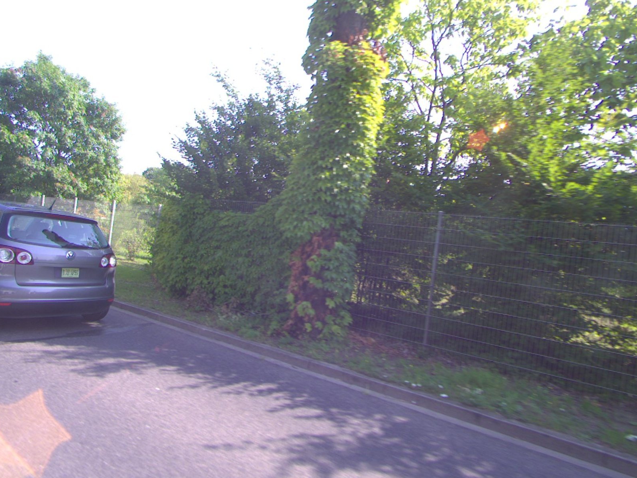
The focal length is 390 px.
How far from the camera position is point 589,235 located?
16.6ft

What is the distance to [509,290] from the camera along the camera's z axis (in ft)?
19.1

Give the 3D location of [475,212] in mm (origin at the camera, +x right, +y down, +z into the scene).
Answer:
(2477, -405, 6287)

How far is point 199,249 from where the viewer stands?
782cm

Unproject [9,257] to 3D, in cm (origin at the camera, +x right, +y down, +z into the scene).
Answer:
(-332, 20, 415)

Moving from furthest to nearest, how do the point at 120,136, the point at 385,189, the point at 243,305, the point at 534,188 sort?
1. the point at 120,136
2. the point at 243,305
3. the point at 385,189
4. the point at 534,188

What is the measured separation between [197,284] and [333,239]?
3.37 metres

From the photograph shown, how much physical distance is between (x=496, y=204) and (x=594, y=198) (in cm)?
115

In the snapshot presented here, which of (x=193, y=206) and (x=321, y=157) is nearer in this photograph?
(x=321, y=157)

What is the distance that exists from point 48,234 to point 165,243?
398 centimetres

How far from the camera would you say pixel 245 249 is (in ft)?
23.4

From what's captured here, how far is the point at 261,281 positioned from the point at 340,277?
1886mm

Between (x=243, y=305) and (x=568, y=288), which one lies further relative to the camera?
(x=243, y=305)

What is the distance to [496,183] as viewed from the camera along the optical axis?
692 cm

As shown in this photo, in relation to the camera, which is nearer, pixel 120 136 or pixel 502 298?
pixel 502 298

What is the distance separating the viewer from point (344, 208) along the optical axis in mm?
5600

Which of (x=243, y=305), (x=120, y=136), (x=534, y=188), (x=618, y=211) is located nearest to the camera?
(x=618, y=211)

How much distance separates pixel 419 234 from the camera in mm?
7993

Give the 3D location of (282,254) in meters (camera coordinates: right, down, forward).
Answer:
(-0.63, 0.26, 6.71)

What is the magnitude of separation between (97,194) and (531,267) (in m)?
20.0

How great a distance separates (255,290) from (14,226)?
3.71 m

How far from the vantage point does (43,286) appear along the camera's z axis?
4325 mm

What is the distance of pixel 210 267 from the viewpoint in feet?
24.9
